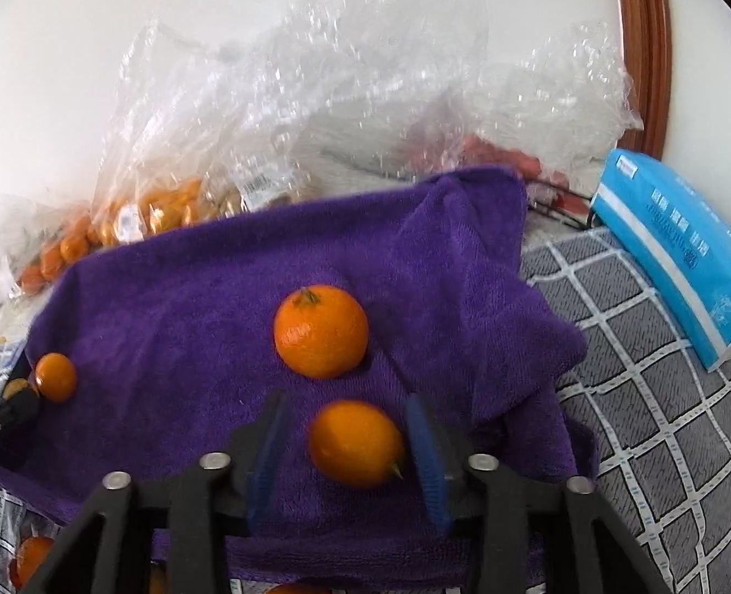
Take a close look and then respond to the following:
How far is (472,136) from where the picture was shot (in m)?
0.266

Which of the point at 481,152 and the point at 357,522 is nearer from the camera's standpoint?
the point at 357,522

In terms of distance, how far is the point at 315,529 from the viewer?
0.105 meters

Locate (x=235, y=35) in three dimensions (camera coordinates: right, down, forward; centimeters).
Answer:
(-13.1, -27.6, 25.4)

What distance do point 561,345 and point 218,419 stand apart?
0.151 metres

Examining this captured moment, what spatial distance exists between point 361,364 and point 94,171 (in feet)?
1.451

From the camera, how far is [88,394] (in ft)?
0.514

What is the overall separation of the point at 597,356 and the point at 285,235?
20.7 centimetres

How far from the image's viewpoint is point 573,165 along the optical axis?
27.7cm

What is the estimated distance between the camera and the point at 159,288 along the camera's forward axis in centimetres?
22.4

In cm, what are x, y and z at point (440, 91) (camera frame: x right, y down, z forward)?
(5.0, -13.4, 18.7)

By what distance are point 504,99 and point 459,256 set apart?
226 millimetres

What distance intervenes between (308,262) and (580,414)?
178 mm

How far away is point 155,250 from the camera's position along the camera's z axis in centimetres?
22.3

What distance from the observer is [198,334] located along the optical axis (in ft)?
0.609

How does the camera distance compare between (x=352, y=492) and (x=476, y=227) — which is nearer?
(x=352, y=492)

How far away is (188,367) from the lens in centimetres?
16.8

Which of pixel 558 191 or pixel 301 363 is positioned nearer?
pixel 301 363

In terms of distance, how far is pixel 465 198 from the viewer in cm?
20.2

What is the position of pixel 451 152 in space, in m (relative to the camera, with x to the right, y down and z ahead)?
(0.067, -0.113, 0.240)

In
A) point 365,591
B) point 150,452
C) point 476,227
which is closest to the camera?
point 365,591

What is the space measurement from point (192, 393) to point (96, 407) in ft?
0.252

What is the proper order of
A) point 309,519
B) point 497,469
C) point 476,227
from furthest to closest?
point 476,227
point 309,519
point 497,469
